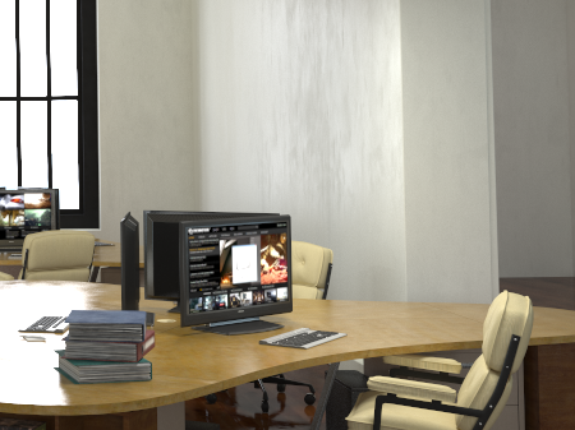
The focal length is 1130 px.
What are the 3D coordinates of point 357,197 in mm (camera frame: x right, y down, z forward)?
(469, -133, 8470)

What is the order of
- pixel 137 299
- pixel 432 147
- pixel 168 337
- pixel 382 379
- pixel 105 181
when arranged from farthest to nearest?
pixel 105 181, pixel 432 147, pixel 137 299, pixel 168 337, pixel 382 379

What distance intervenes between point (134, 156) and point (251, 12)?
345 cm

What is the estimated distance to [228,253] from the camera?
5.79 m

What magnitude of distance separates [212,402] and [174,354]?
2500 millimetres

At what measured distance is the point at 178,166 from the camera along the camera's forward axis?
14224 mm

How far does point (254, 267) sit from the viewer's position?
5941 millimetres

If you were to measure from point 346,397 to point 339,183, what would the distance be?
2.84 meters

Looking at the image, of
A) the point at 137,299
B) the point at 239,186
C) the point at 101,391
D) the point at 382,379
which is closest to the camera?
the point at 101,391

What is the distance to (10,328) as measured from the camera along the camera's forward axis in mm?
5659

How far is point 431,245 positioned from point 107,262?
2.68 m

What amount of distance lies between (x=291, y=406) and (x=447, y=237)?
57.1 inches

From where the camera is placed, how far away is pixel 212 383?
14.8 feet

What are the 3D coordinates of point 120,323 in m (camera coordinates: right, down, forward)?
(-0.64, 0.43, 4.47)

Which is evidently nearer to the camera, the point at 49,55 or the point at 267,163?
the point at 267,163

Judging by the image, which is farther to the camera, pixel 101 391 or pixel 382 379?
pixel 382 379

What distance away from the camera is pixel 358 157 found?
8.41 meters

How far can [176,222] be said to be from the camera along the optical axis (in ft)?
21.0

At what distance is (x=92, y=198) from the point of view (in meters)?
14.2

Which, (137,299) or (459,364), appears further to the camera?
(137,299)

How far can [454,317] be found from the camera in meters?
6.49

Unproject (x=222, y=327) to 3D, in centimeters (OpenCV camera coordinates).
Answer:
(-32, 55, 577)

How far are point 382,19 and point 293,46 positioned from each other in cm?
211
